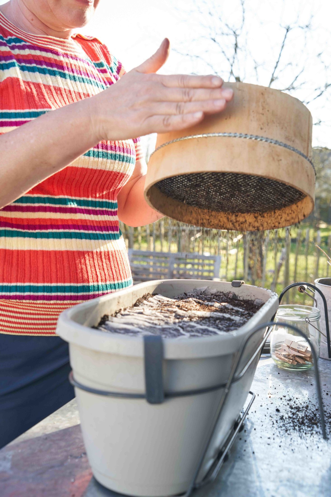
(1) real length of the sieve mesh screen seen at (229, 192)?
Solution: 21.2 cm.
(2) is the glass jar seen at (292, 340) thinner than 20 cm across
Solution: Yes.
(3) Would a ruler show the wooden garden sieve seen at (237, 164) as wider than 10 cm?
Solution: Yes.
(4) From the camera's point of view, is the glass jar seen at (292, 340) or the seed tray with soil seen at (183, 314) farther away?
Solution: The glass jar.
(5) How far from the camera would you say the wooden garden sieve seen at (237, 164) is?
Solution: 61.4 cm.
